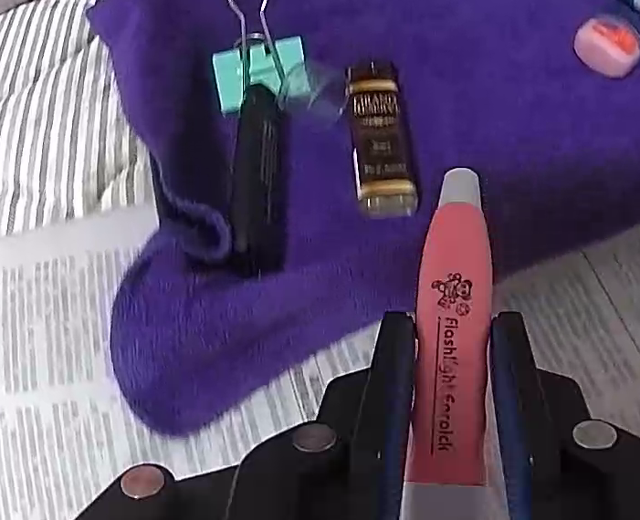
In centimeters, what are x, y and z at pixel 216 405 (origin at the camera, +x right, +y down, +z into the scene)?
(-3.5, 4.8, 18.0)

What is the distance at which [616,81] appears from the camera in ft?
0.81

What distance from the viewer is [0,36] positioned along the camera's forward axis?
0.30m

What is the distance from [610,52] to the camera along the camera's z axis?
0.772ft

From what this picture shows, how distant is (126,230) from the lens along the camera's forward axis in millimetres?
222

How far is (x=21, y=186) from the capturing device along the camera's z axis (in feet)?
0.78

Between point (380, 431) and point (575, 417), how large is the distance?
31 mm

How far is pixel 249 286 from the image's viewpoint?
165 mm

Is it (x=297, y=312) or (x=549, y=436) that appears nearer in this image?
(x=549, y=436)

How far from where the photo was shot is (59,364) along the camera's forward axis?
19.3 centimetres

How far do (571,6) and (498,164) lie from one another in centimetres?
13.9

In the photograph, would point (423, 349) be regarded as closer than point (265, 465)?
No

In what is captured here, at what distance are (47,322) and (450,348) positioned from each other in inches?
6.29

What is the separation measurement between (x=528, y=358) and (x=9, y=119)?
0.28m

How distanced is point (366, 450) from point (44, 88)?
271mm

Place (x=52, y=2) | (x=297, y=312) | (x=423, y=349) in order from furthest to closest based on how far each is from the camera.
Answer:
(x=52, y=2) > (x=297, y=312) > (x=423, y=349)

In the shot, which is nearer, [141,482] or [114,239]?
[141,482]

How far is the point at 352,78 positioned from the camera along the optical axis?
0.781 feet

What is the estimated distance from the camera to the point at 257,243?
0.19 meters

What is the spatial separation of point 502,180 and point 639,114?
3.52 inches

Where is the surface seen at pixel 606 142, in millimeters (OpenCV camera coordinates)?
(129, -52, 226)

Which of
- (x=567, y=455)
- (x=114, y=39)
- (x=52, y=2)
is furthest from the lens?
(x=52, y=2)

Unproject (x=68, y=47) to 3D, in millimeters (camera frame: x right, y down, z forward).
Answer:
(-151, -113, 285)
